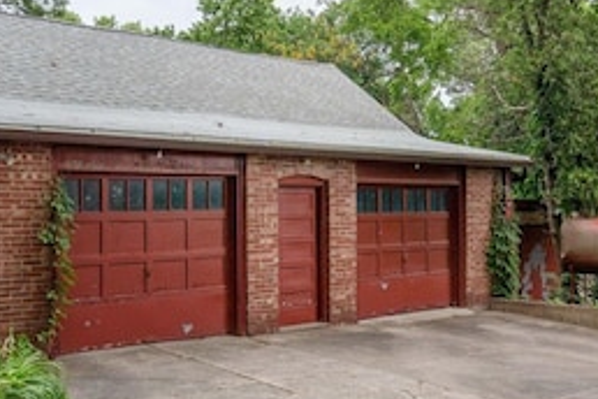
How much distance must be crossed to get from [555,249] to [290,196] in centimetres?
669

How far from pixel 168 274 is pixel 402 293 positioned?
4159 millimetres

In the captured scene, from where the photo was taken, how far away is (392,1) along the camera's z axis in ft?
76.7

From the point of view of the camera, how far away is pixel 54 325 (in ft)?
25.7

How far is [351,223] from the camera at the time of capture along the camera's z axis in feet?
34.4

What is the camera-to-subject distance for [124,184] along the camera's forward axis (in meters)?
8.63

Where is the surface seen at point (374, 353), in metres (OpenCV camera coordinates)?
(0.92, 1.82, 8.44)

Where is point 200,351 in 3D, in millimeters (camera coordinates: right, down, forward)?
(-1115, 1755, 8457)

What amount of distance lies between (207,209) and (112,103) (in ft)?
7.87

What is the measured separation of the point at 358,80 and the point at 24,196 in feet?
58.6

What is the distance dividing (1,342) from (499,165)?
8230mm

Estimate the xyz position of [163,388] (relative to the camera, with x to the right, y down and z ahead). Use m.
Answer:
(-1.23, 1.73, 6.75)

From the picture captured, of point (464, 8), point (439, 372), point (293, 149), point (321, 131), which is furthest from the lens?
point (464, 8)

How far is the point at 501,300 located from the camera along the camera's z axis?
12.2 meters

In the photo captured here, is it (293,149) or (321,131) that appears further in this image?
(321,131)

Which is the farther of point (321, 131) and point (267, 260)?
point (321, 131)

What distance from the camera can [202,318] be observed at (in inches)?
364

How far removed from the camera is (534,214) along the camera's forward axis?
557 inches

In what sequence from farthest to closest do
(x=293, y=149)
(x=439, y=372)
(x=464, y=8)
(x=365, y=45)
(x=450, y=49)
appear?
(x=365, y=45) → (x=450, y=49) → (x=464, y=8) → (x=293, y=149) → (x=439, y=372)

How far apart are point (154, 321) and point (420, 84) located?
1728cm

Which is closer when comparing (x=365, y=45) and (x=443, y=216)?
(x=443, y=216)

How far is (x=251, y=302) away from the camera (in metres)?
9.49

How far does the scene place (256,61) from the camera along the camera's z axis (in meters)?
14.0
